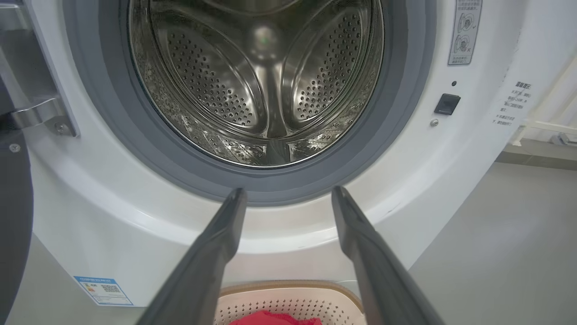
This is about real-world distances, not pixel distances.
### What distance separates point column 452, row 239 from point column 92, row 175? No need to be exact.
approx 37 in

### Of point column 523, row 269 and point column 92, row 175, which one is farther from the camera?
That would be point column 523, row 269.

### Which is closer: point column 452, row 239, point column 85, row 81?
Point column 85, row 81 is the nearer one.

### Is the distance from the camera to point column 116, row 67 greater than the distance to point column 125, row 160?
No.

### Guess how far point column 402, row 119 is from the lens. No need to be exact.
Maybe 10 in.

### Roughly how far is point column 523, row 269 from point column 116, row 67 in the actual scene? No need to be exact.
43 in or so.

